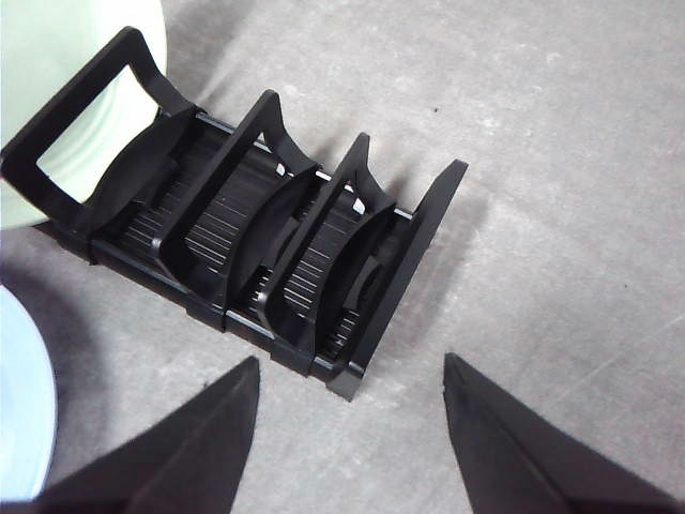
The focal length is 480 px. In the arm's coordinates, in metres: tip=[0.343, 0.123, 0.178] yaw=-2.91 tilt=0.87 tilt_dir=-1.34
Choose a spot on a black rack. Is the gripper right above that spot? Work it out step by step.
Black rack: at (286, 254)
Going straight down, the gripper lands at: (347, 447)
Gap right in the image ≈ -0.029 m
Gap up in the image ≈ 0.068 m
Image right, in the arm's axes = (cos(yaw), sin(yaw)) = (cos(-2.91), sin(-2.91)) = (-0.973, -0.230)
Image up, in the arm's axes = (-sin(yaw), cos(yaw)) = (0.230, -0.973)
Move = gap right · image right + gap up · image up = -0.029 · (-0.973, -0.230) + 0.068 · (0.230, -0.973) = (0.044, -0.059) m
Target = tip + move = (0.343, 0.123) + (0.044, -0.059) = (0.387, 0.064) m
Distance to move = √(0.044² + (-0.059)²) = 0.074 m
Lined up (within 0.02 m)? 0.074 ≥ 0.02, so no
